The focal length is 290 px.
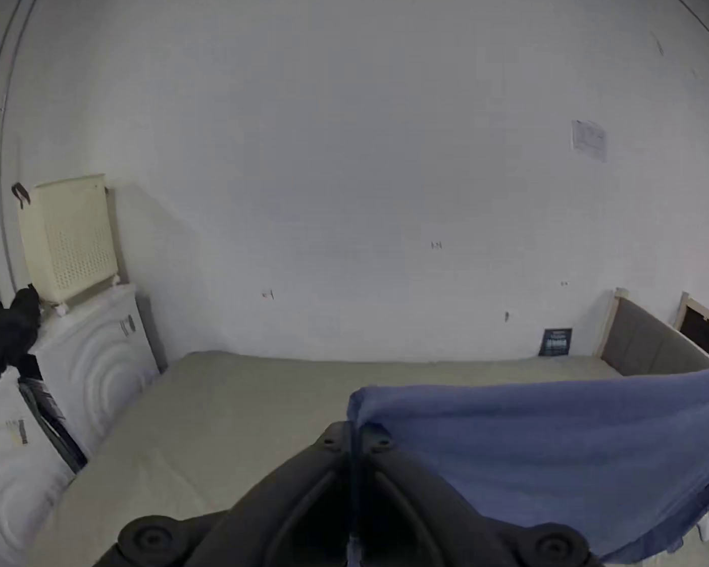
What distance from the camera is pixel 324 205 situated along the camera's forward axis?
0.980 metres

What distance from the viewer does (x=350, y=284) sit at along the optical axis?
1.067 m

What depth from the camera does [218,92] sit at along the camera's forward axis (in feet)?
2.769

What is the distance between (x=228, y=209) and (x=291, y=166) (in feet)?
0.938

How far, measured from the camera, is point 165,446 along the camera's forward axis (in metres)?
0.627

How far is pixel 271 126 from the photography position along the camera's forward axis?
0.894 meters

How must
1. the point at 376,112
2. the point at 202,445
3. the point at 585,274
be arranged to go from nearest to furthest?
the point at 202,445 → the point at 376,112 → the point at 585,274

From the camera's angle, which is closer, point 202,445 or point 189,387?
point 202,445

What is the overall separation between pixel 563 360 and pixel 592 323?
0.286 m

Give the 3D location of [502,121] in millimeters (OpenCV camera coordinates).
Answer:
(533, -604, 858)

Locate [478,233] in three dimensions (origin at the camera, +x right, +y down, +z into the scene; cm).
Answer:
(45.9, -19.3, 99.2)

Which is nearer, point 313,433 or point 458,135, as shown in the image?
point 313,433

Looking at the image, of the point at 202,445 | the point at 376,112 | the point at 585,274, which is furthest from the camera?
the point at 585,274

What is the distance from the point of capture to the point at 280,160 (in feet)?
3.060

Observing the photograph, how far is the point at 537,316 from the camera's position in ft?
3.555

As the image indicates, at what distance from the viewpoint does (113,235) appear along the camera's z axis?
3.361 ft

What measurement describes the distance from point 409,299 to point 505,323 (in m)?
0.443

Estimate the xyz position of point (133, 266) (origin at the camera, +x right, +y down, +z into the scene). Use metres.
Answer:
(-1.021, -0.098, 1.074)

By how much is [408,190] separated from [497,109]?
1.556 ft

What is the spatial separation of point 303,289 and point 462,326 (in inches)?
25.60

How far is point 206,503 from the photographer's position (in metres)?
0.481

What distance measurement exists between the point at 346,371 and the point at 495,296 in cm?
66.1
